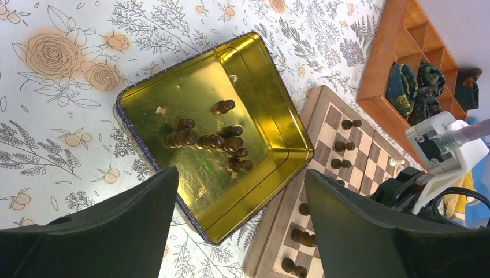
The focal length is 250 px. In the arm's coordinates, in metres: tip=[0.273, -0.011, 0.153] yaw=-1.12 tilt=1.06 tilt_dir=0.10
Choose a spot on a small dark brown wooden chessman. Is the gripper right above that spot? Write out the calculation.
Small dark brown wooden chessman: at (223, 105)
Where the gripper would land: (174, 169)
Error right in the picture: about 0.050 m
Error up in the picture: about 0.073 m
Picture right, in the arm's axes = (cos(yaw), sin(yaw)) = (cos(-1.12), sin(-1.12)) = (0.436, -0.900)
Picture up, in the arm's axes = (-sin(yaw), cos(yaw)) = (0.900, 0.436)
Move = error right * picture right + error up * picture up = 0.050 * (0.436, -0.900) + 0.073 * (0.900, 0.436) = (0.087, -0.013) m
Goal = tip + move = (0.273, -0.011) + (0.087, -0.013) = (0.360, -0.024) m
Distance to move = sqrt(0.087^2 + (-0.013)^2) = 0.088 m
Lined up (within 0.02 m)? 0.088 >= 0.02, so no
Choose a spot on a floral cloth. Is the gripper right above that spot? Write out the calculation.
Floral cloth: at (82, 46)
Where the gripper would land: (174, 169)
Error right in the picture: about -0.092 m
Error up in the picture: about 0.116 m
Picture right, in the arm's axes = (cos(yaw), sin(yaw)) = (cos(-1.12), sin(-1.12)) = (0.436, -0.900)
Picture up, in the arm's axes = (-sin(yaw), cos(yaw)) = (0.900, 0.436)
Move = error right * picture right + error up * picture up = -0.092 * (0.436, -0.900) + 0.116 * (0.900, 0.436) = (0.064, 0.133) m
Goal = tip + move = (0.273, -0.011) + (0.064, 0.133) = (0.337, 0.122) m
Distance to move = sqrt(0.064^2 + 0.133^2) = 0.148 m
Lined up (within 0.02 m)? 0.148 >= 0.02, so no
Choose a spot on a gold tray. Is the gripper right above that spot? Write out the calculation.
Gold tray: at (231, 73)
Where the gripper would land: (174, 169)
Error right in the picture: about 0.066 m
Error up in the picture: about 0.117 m
Picture right, in the arm's axes = (cos(yaw), sin(yaw)) = (cos(-1.12), sin(-1.12)) = (0.436, -0.900)
Picture up, in the arm's axes = (-sin(yaw), cos(yaw)) = (0.900, 0.436)
Move = error right * picture right + error up * picture up = 0.066 * (0.436, -0.900) + 0.117 * (0.900, 0.436) = (0.134, -0.008) m
Goal = tip + move = (0.273, -0.011) + (0.134, -0.008) = (0.407, -0.019) m
Distance to move = sqrt(0.134^2 + (-0.008)^2) = 0.134 m
Lined up (within 0.02 m)? 0.134 >= 0.02, so no
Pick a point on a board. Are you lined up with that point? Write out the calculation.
Board: at (370, 171)
Where the gripper would land: (174, 169)
Error right in the picture: about 0.327 m
Error up in the picture: about -0.005 m
Picture right, in the arm's axes = (cos(yaw), sin(yaw)) = (cos(-1.12), sin(-1.12)) = (0.436, -0.900)
Picture up, in the arm's axes = (-sin(yaw), cos(yaw)) = (0.900, 0.436)
Move = error right * picture right + error up * picture up = 0.327 * (0.436, -0.900) + (-0.005) * (0.900, 0.436) = (0.138, -0.296) m
Goal = tip + move = (0.273, -0.011) + (0.138, -0.296) = (0.411, -0.307) m
Distance to move = sqrt(0.138^2 + (-0.296)^2) = 0.327 m
Lined up (within 0.02 m)? 0.327 >= 0.02, so no
